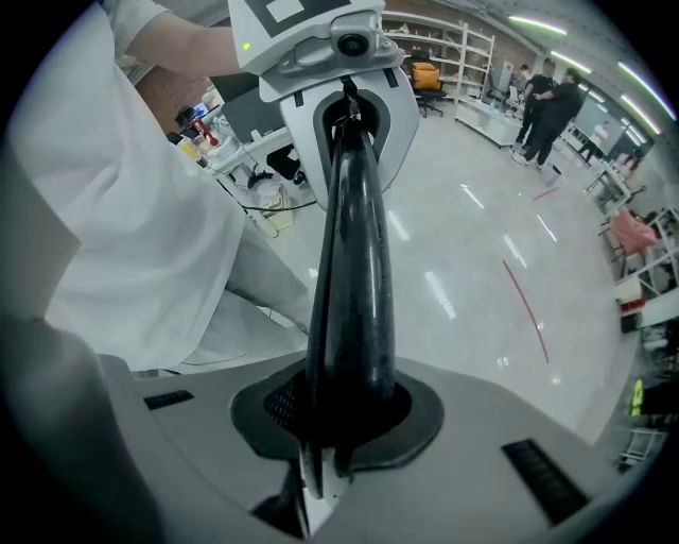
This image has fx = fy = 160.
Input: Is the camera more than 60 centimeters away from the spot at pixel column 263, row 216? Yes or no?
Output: yes
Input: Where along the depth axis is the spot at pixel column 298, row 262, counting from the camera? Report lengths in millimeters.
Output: 1229 millimeters
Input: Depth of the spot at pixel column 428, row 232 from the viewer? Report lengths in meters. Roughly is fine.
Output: 1.15 meters
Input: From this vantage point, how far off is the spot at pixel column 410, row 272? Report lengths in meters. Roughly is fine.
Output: 1.06 meters
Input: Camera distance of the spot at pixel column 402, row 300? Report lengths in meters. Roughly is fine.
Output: 1.00 meters
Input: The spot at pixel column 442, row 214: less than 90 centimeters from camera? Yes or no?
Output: no
